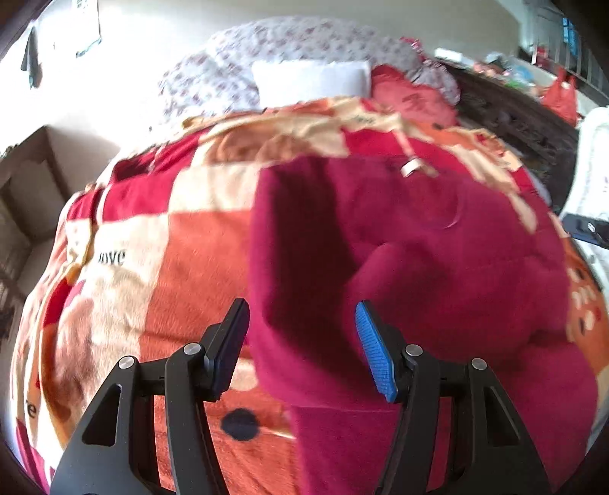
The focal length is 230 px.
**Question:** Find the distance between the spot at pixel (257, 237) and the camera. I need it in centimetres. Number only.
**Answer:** 16.8

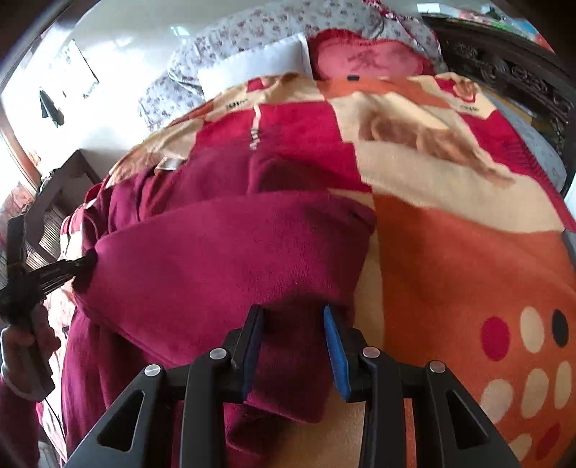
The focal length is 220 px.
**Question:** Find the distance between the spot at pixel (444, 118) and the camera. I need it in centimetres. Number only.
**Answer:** 24.0

